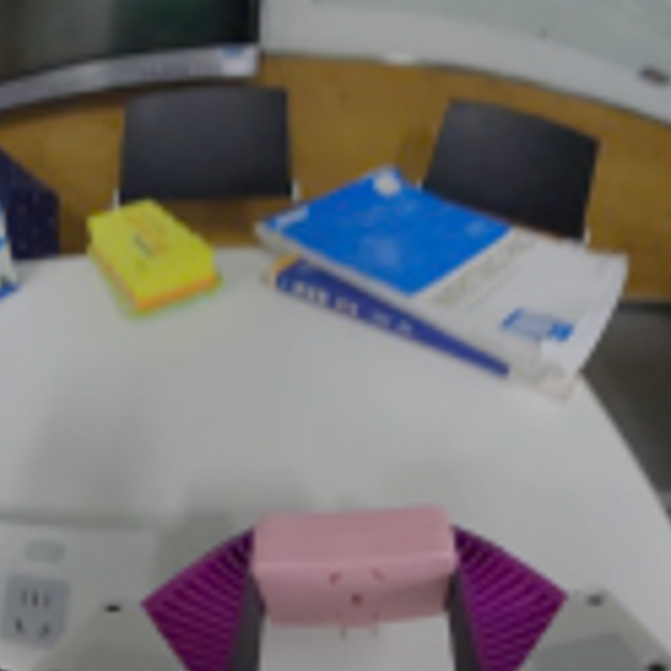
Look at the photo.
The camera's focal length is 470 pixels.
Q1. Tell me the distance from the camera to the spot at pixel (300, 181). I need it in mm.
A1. ~1428 mm

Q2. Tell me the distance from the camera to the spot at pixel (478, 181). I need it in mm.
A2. ~1131 mm

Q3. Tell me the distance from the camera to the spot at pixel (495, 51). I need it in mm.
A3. ~1230 mm

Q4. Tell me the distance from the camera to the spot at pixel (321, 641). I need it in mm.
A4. ~177 mm

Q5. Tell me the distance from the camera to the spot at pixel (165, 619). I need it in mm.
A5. ~93 mm

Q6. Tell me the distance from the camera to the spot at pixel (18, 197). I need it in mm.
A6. ~976 mm

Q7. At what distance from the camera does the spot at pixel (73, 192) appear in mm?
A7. ~1294 mm

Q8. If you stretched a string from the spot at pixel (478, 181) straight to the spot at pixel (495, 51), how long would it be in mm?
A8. ~526 mm

